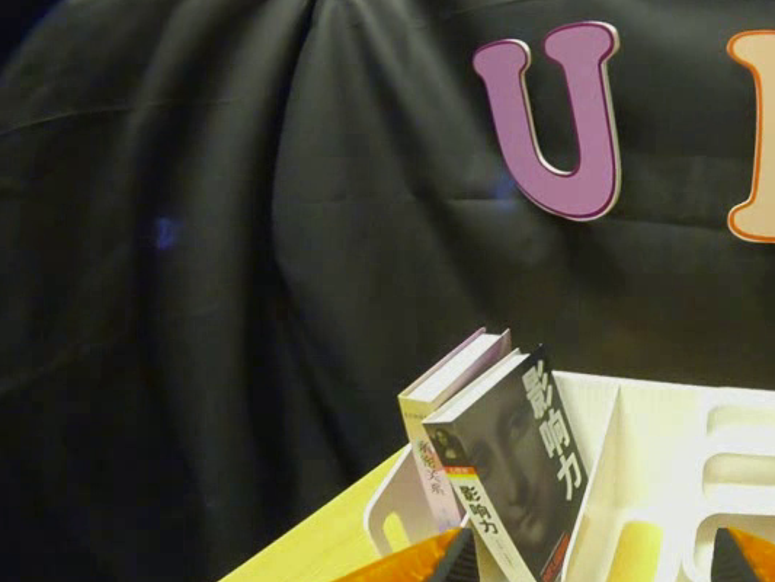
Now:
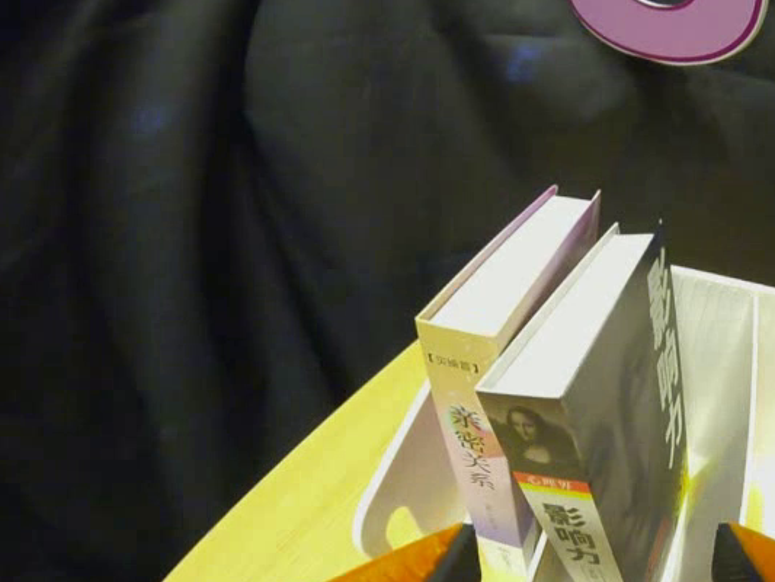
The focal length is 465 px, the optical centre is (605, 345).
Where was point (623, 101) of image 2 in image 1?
[553, 250]
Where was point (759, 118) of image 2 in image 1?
[642, 254]
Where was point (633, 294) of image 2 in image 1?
[509, 381]
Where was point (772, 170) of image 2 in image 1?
[661, 292]
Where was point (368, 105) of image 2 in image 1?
[368, 261]
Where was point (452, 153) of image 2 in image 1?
[433, 297]
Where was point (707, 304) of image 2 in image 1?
[588, 395]
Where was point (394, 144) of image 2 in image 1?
[390, 291]
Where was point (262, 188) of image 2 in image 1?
[292, 321]
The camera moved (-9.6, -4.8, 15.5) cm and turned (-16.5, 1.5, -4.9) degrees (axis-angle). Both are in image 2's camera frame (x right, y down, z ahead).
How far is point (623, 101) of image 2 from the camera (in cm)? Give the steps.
In image 1: (553, 250)
Lens distortion: too large to triangulate
Depth by eye ≈ 41.7 cm
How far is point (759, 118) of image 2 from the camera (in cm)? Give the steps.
In image 1: (642, 254)
Lens distortion: too large to triangulate
Depth by eye ≈ 38.3 cm
